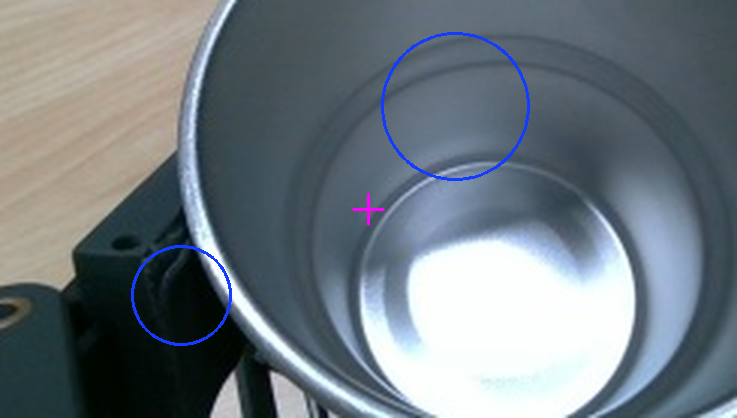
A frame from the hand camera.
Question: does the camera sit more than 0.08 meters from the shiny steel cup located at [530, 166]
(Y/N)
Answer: Y

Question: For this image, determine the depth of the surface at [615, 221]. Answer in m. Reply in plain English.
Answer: The depth at the surface at [615, 221] is 0.118 meters.

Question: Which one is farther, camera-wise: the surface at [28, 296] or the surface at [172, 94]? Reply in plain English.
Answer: Comparing how far the surface at [28, 296] and the surface at [172, 94] are from the camera, the farther is the surface at [172, 94].

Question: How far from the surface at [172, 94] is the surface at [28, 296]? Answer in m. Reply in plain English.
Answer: Straight-line distance, the surface at [28, 296] to the surface at [172, 94]: 0.213 meters.

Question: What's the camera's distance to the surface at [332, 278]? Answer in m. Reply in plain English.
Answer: The surface at [332, 278] sits 0.110 meters from the camera.

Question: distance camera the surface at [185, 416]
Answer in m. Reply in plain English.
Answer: The image puts the surface at [185, 416] at a depth of 0.078 meters.

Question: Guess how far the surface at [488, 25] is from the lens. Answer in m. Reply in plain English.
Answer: From the lens, the surface at [488, 25] is about 0.093 meters away.

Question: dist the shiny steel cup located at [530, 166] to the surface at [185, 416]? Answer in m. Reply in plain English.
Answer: The distance from the shiny steel cup located at [530, 166] to the surface at [185, 416] is 0.076 meters.

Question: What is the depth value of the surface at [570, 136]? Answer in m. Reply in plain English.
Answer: Relative to the camera, the surface at [570, 136] sits at a depth of 0.113 meters.

